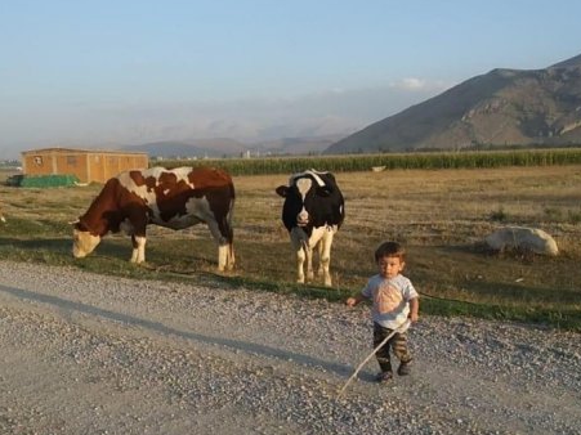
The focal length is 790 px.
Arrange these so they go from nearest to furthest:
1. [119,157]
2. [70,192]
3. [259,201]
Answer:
[259,201] < [70,192] < [119,157]

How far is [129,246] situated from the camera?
72.6ft

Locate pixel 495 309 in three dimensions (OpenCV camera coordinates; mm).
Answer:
(2717, 1222, 10362)

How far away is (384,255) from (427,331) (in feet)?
7.09

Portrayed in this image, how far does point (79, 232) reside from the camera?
60.6 feet

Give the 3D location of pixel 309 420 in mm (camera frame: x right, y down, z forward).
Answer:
(157, 1645, 6347)

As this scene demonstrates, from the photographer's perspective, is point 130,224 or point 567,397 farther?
point 130,224

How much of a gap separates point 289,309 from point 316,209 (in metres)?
5.74

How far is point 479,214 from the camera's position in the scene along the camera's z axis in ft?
101

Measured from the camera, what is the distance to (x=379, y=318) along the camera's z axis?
7.39 m

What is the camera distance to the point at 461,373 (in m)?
7.44

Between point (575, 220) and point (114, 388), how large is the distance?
75.3ft

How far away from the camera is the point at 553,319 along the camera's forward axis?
957 cm

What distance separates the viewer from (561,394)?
6792 mm

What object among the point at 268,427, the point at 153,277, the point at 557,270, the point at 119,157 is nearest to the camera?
the point at 268,427

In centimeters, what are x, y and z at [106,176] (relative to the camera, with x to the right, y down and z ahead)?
(-1636, -360, 7027)

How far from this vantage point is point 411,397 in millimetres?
6820

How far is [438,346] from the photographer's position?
8.46m

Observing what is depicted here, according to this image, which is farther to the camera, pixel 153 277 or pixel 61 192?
pixel 61 192

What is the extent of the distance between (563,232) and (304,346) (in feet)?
58.2

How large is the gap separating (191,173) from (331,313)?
9.49 metres

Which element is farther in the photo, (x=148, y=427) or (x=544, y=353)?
(x=544, y=353)

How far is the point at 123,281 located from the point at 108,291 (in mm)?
1129
